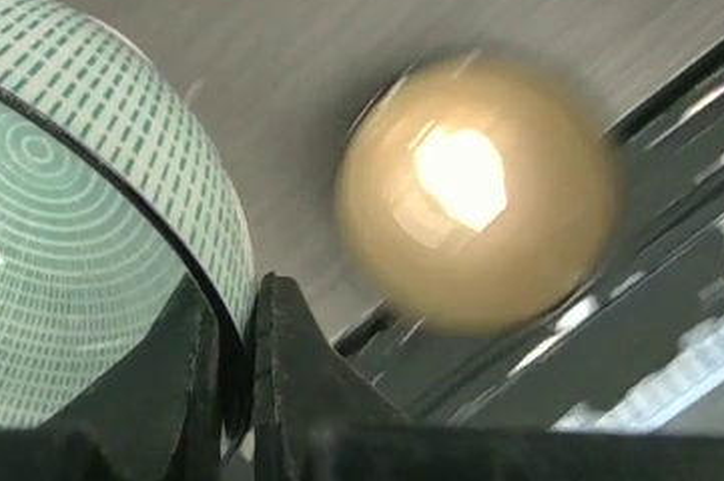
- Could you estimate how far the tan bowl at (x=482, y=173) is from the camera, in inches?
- The tan bowl at (x=482, y=173) sits about 14.6 in away.
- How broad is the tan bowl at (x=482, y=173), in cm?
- 11.8 cm or so.
